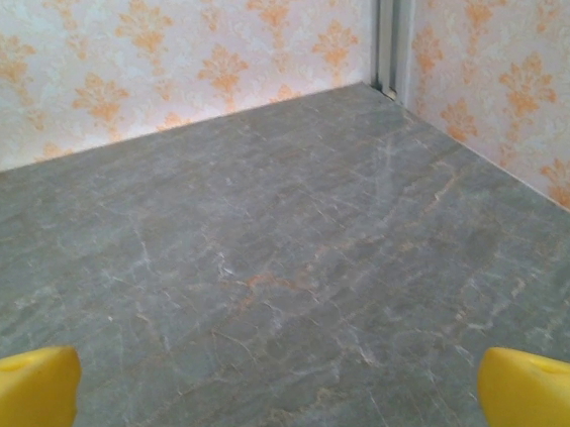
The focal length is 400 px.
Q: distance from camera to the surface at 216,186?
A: Approx. 33.2 centimetres
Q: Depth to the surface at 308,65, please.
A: Approx. 49.5 centimetres
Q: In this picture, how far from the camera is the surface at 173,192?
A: Approx. 33.3 centimetres
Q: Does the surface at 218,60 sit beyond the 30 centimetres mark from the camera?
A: Yes
